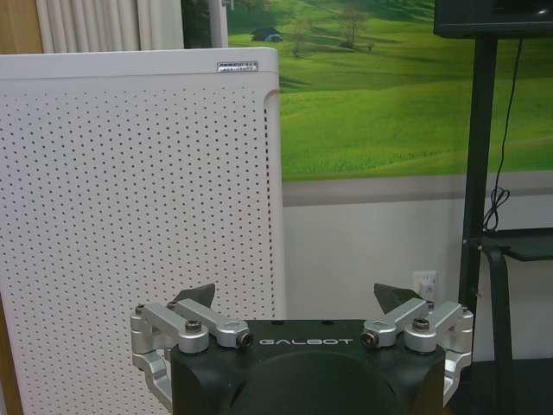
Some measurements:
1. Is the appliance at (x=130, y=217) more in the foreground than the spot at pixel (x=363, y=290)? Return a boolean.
true
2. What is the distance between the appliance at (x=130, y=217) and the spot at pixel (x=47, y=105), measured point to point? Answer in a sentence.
The spot at pixel (x=47, y=105) lies at a distance from the appliance at (x=130, y=217) of about 23.7cm.
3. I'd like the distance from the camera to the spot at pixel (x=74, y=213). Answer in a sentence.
The spot at pixel (x=74, y=213) sits 62.1cm from the camera.
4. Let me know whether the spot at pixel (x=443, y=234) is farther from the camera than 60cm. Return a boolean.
true
